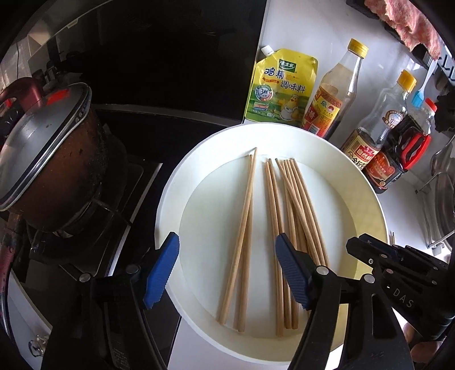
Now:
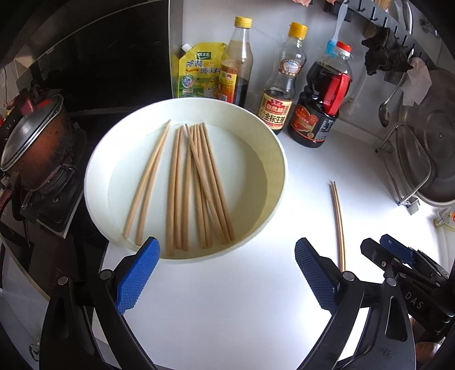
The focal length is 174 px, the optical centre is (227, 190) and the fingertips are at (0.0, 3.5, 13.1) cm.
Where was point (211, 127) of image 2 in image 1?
[303, 167]
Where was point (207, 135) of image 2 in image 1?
[303, 179]
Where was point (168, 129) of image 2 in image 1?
[254, 162]
